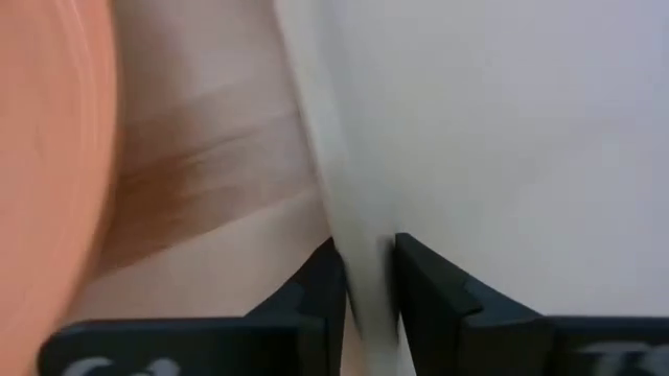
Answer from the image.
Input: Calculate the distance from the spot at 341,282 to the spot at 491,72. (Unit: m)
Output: The distance is about 0.096 meters.
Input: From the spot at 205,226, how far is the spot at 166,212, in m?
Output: Roughly 0.014 meters in a straight line.
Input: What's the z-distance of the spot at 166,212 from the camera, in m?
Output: About 0.113 meters from the camera.
